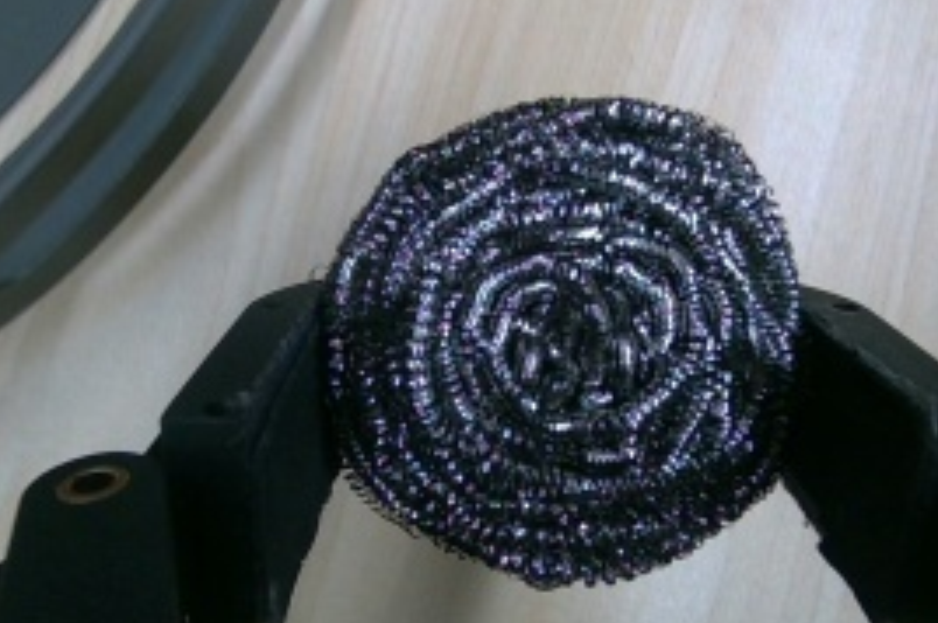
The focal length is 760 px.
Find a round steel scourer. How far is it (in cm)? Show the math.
Position in the image: (561, 288)
Edge pixels: (561, 99), (561, 582)
Span in pixels = 582 - 99 = 483 px
Physical span ≈ 4.6 cm
Distance = focal length × physical span / span in pixels = 760 × 4.6 / 483 = 7.2 cm
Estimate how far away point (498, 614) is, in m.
0.163
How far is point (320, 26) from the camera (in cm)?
17.0
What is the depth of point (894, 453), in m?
0.070
